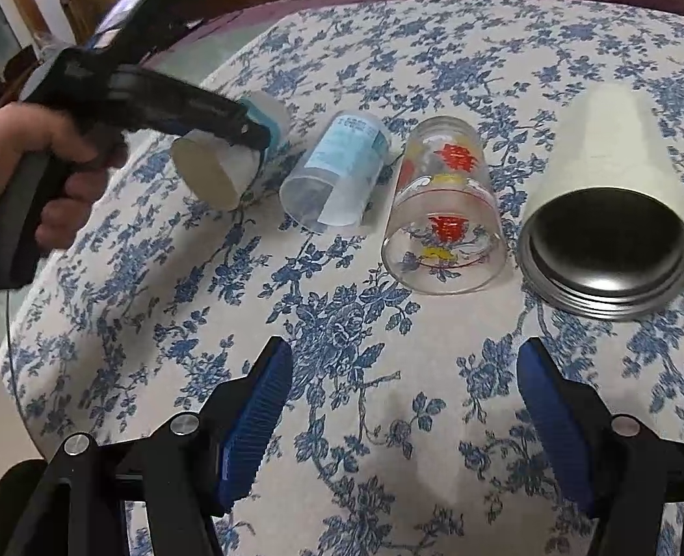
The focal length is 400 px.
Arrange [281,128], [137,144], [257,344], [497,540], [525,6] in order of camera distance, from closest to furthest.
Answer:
1. [497,540]
2. [257,344]
3. [281,128]
4. [525,6]
5. [137,144]

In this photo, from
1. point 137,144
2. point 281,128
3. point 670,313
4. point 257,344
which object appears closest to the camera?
point 670,313

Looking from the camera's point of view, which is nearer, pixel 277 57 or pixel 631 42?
pixel 631 42

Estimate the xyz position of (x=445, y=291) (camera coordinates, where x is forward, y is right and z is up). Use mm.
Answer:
(227, 60, -8)

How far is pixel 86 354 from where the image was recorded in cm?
30.6

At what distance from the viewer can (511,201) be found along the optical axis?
0.822 feet

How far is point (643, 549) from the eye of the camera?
0.035 m

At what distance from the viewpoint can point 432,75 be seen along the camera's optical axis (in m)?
0.378

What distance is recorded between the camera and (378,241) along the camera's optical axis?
0.270m

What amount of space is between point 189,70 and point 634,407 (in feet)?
2.772

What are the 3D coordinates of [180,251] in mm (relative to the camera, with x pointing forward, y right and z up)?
(335, -144, 21)

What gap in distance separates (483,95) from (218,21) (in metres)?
1.553

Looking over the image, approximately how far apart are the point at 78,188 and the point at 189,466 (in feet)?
0.638

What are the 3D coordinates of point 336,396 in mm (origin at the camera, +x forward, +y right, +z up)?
(217, -4, -66)

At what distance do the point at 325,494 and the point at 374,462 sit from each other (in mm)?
31

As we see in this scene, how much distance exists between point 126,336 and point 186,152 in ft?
0.512

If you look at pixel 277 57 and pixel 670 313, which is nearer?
pixel 670 313

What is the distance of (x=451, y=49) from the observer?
403mm

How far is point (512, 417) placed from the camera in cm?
17.7

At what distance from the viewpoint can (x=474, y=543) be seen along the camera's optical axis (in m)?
0.149

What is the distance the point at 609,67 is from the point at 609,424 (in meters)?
0.412

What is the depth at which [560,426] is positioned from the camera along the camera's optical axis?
2.87 inches

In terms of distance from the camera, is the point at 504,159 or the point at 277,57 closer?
the point at 504,159
